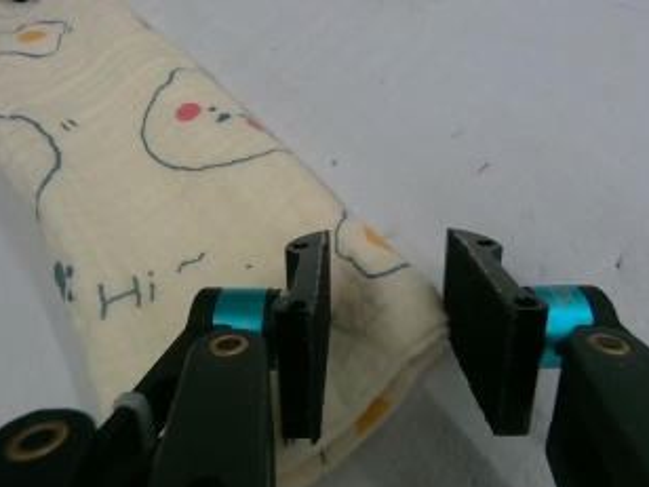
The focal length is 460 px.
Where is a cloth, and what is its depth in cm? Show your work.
Position in the image: (171, 197)
Endpoints: (64, 299), (243, 108)
Size in the image = sqrt((243 - 64)**2 + (299 - 108)**2) = 262 px
Physical size ~ 7.4 cm
Distance = focal length * physical size / size in the image = 460 * 7.4 / 262 = 13.0 cm
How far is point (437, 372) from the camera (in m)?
0.091
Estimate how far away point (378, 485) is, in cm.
9.6
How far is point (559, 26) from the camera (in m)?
0.146
